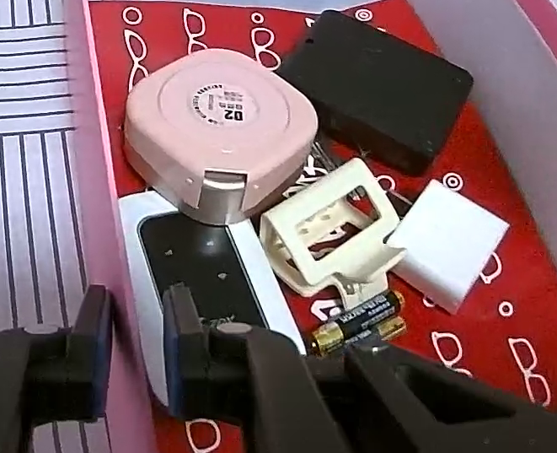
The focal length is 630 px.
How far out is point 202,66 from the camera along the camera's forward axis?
0.280 metres

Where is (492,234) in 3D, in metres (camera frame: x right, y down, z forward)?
(0.092, 0.005, 0.260)

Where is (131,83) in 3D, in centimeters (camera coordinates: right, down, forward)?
(-7.0, -6.8, 29.0)

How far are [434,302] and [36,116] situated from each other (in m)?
0.208

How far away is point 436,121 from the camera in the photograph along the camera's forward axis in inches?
11.31

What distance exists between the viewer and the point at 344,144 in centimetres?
30.0

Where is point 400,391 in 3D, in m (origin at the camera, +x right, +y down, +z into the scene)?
(0.017, 0.023, 0.084)

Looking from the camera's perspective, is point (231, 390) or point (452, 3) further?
point (452, 3)

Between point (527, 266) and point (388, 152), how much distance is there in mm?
89

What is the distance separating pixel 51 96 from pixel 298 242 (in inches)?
6.01

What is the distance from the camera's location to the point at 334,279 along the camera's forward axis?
0.816 ft

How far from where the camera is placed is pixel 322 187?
0.253m

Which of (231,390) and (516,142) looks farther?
(516,142)

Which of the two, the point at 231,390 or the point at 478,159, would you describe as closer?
the point at 231,390

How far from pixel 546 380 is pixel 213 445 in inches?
5.99

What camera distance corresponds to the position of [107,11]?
309 mm

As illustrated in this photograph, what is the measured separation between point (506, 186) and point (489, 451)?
0.827 ft

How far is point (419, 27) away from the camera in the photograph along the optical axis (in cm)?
34.6

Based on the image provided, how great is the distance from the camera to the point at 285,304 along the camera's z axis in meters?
0.241

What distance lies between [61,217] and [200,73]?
9.0 centimetres

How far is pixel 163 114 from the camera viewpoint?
258mm
